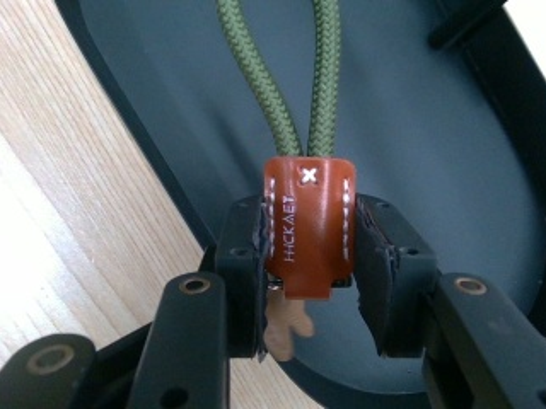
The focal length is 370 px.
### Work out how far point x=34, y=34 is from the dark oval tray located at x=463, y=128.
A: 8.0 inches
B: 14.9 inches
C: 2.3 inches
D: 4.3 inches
A

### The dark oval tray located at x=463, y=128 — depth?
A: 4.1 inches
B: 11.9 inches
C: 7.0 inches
C

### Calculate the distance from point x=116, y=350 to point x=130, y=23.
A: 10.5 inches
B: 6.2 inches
B

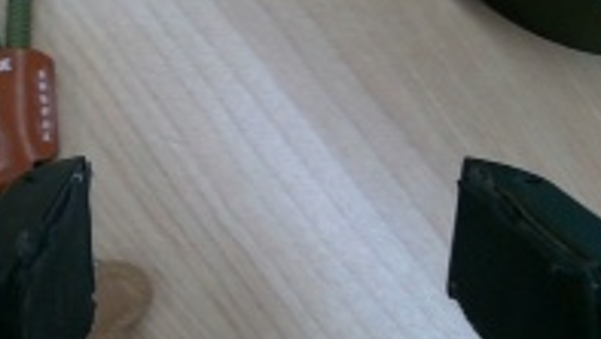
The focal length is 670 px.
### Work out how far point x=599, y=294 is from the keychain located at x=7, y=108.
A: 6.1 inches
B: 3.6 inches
A

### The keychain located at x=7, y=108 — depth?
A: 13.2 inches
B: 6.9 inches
B

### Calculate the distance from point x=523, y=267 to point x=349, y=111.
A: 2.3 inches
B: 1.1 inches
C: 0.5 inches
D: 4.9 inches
D

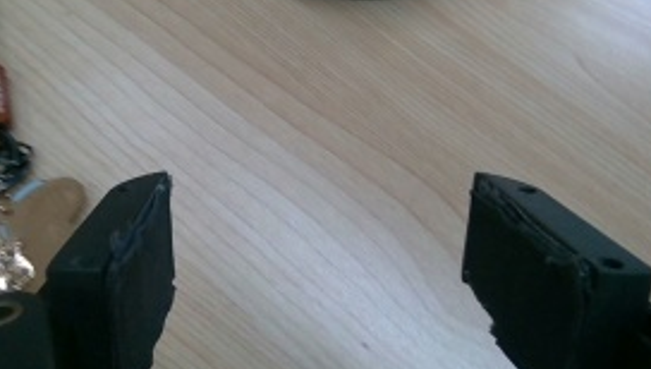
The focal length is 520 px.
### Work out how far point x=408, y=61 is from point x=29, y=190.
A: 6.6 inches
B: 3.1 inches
A

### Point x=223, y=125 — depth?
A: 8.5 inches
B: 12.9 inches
A

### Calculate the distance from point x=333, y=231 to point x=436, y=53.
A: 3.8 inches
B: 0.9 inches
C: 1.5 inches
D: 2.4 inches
A

